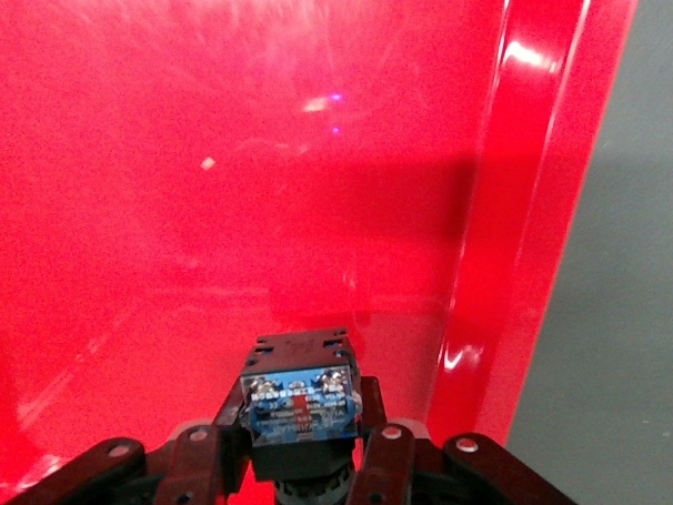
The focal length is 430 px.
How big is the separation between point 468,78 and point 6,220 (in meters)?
0.181

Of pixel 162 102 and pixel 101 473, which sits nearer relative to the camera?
pixel 101 473

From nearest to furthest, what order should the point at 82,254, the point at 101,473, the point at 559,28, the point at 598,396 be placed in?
the point at 101,473, the point at 559,28, the point at 82,254, the point at 598,396

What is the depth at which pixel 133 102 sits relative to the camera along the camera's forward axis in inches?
5.89

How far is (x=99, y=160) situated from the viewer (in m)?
0.157

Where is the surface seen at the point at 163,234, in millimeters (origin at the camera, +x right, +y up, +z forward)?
(-67, 7, 167)

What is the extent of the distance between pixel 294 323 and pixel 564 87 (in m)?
0.128

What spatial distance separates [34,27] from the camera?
141 millimetres

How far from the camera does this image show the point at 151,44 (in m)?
0.143

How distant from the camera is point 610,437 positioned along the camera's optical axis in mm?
201

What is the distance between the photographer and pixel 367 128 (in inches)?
5.95

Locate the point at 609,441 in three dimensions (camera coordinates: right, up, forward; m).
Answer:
(0.130, -0.090, 0.202)

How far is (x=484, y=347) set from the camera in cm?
16.2

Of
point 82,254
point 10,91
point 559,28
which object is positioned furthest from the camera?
point 82,254

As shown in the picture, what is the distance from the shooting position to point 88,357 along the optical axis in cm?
19.0

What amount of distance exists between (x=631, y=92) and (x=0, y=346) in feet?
0.888

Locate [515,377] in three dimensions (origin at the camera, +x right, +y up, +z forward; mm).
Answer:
(67, -47, 160)

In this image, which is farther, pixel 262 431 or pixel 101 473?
pixel 262 431

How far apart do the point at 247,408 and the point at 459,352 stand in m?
0.090

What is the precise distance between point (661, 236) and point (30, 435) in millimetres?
294

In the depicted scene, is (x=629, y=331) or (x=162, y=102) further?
(x=629, y=331)

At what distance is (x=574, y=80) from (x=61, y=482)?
169 millimetres

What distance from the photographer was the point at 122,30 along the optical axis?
0.464 feet
